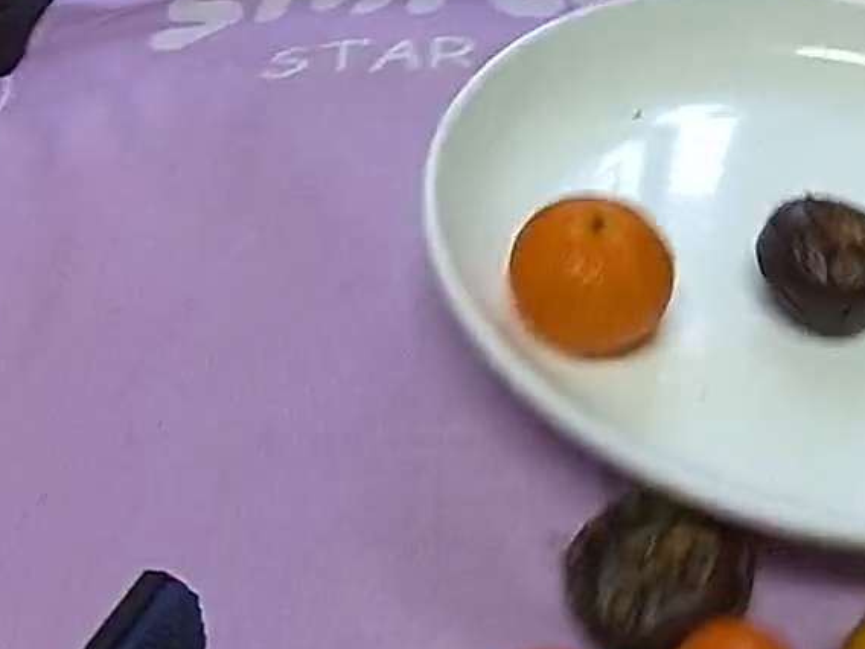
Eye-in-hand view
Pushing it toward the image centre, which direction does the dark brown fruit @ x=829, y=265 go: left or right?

left

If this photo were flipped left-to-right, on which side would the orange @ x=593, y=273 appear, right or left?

left

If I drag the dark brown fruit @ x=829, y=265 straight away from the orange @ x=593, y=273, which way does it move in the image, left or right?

right

